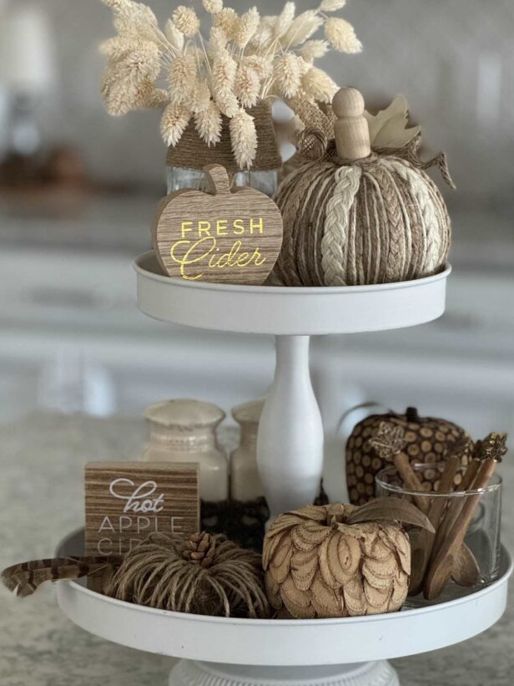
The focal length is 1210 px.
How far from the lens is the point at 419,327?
2.59 metres

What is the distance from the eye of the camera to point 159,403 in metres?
1.05

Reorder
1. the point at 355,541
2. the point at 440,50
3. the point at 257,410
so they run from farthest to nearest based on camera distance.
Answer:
the point at 440,50, the point at 257,410, the point at 355,541

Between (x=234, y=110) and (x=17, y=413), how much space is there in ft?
6.73

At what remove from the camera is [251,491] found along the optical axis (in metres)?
1.05

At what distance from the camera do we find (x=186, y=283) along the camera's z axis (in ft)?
2.83

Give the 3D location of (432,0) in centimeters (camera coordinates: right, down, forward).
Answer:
(47, -91, 322)

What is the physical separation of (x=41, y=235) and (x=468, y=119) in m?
1.22

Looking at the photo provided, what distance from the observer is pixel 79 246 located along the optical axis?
107 inches

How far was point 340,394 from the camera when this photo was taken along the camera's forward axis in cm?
265

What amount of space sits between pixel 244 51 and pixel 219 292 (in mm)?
233

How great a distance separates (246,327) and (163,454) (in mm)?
212

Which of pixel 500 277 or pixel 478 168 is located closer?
pixel 500 277

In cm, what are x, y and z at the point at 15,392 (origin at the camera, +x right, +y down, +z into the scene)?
(-57, 12, 282)

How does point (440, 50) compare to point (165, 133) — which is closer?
point (165, 133)

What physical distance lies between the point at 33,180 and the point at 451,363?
143cm

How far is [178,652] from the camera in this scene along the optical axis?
844mm

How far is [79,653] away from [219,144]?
452 mm

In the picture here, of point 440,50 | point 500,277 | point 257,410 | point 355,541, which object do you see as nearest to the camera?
point 355,541

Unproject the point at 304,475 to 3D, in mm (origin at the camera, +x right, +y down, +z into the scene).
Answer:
(38, 106, 964)

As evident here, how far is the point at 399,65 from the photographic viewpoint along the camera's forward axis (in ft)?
10.7

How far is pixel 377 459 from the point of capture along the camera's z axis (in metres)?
1.01

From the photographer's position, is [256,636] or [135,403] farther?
[135,403]
